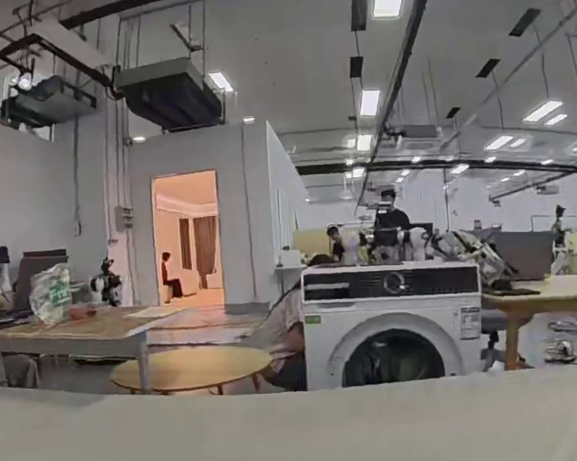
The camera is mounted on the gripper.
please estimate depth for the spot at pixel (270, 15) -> 6712 mm.
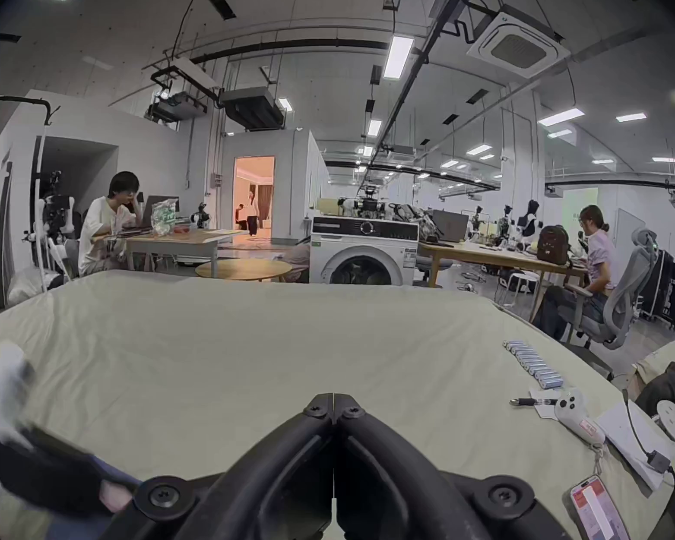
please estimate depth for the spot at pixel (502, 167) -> 5330 mm.
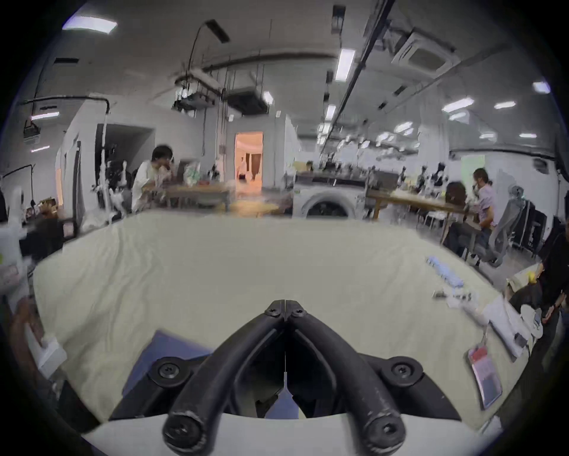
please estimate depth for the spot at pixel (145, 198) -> 1350 mm.
